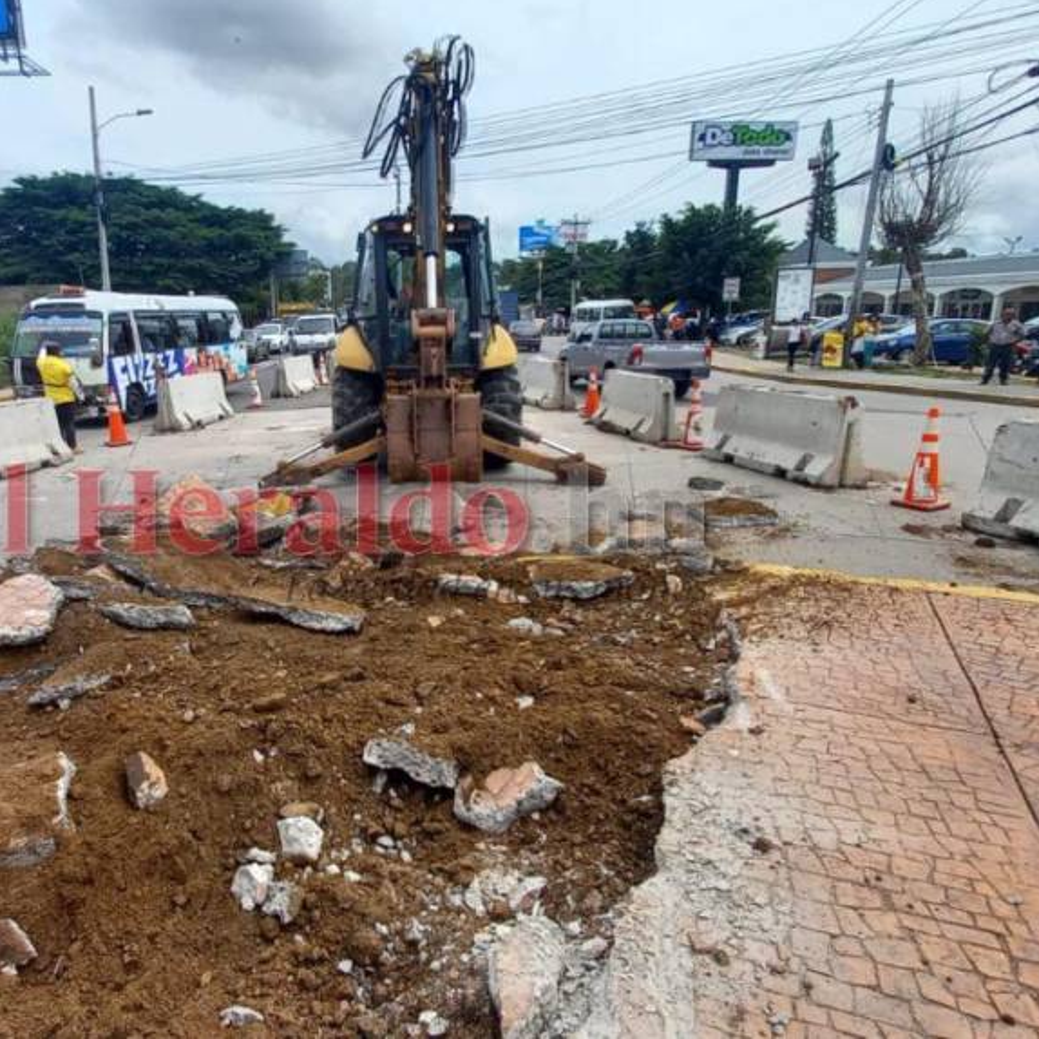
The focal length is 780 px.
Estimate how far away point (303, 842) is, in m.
2.77
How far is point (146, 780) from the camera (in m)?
2.93
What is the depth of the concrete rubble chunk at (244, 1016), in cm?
216.0
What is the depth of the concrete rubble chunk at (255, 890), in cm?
259.8
